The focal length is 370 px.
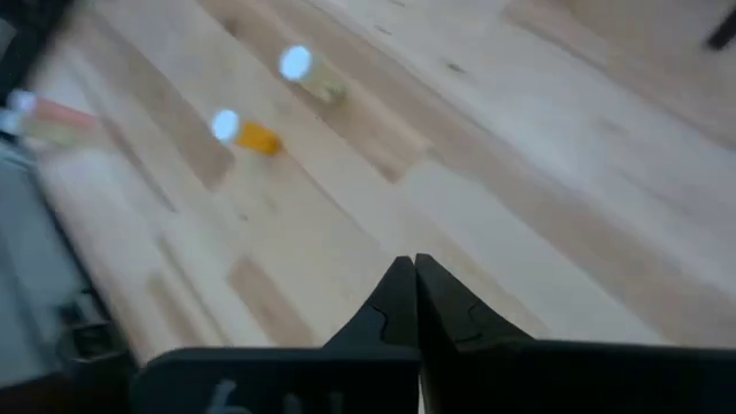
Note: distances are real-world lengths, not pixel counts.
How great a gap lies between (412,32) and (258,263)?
24.8 centimetres

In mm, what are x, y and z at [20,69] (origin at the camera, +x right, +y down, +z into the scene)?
(-524, -207, 548)

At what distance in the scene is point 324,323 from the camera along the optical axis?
314 millimetres

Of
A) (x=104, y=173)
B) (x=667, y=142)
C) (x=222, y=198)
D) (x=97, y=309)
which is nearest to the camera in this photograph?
(x=667, y=142)

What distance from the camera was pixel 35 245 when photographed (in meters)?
0.447

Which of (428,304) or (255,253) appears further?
(255,253)

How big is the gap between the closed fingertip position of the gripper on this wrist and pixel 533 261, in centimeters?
18.1

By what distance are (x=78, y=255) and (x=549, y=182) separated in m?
0.530

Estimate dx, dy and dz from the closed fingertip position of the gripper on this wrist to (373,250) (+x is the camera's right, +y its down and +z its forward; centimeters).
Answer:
(-1.0, 1.5, 19.6)

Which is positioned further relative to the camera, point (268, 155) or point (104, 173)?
point (104, 173)

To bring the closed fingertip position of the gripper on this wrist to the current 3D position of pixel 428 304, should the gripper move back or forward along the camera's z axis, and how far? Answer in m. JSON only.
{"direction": "back", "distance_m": 0.032}

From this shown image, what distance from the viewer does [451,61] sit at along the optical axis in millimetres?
299

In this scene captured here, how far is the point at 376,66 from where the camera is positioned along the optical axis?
1.066 feet

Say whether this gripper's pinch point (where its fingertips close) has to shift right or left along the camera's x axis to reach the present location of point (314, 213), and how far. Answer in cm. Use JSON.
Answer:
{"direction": "left", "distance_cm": 6.2}

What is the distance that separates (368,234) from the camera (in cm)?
30.9

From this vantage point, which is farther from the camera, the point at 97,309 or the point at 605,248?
the point at 97,309

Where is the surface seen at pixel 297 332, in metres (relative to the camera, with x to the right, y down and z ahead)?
(-0.066, 0.108, 0.324)

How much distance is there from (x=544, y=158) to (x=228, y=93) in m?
0.314

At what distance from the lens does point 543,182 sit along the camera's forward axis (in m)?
0.261

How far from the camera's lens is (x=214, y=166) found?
1.263 feet

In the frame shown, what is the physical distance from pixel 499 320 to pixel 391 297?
2.1cm

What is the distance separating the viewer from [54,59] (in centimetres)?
53.3

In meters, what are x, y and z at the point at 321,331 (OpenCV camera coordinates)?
(-0.043, 0.104, 0.314)

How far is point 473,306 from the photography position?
73 mm

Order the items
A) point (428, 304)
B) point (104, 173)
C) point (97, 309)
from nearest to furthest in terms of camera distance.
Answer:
point (428, 304) → point (97, 309) → point (104, 173)

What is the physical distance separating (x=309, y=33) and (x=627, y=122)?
0.280 m

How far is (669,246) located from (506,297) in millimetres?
104
